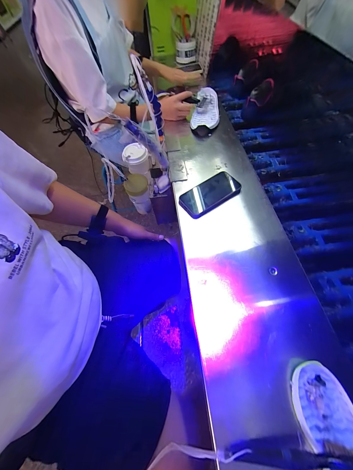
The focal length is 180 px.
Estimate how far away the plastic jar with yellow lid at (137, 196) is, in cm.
60.7
